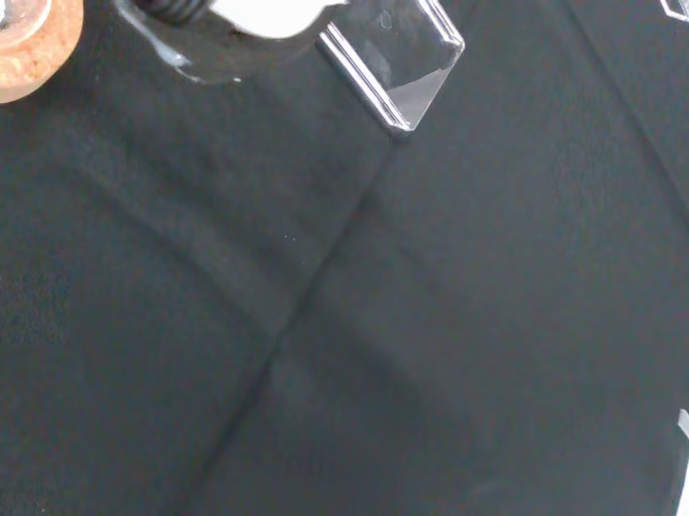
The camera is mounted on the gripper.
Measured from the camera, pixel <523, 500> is 491 mm away.
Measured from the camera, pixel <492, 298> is 486 mm away.
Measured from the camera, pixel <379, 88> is 425 mm away.
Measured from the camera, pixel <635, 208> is 638 mm away.
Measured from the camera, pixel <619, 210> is 617 mm away.
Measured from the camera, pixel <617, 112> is 628 mm away.
